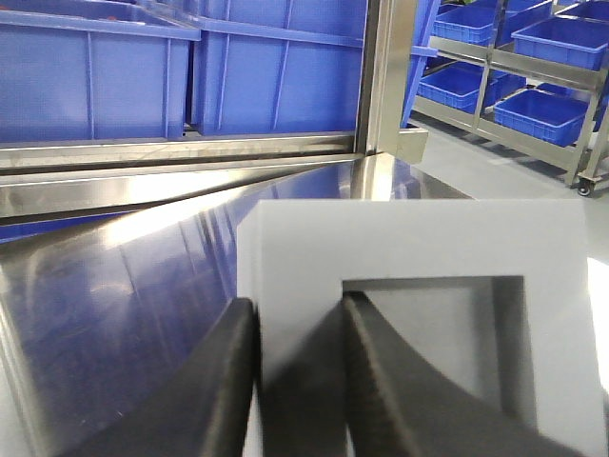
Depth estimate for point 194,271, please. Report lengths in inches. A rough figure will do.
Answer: 19 inches
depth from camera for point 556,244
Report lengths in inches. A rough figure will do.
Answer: 5 inches
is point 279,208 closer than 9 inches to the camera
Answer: yes
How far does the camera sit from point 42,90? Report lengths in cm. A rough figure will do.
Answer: 59 centimetres
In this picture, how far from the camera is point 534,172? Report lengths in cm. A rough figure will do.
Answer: 267 centimetres
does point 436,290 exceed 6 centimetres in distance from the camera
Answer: yes
